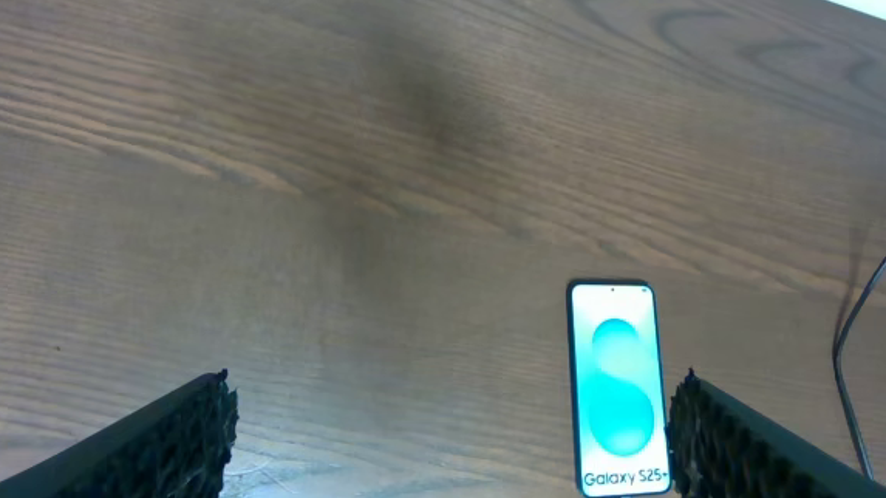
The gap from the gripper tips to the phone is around 0.329m.
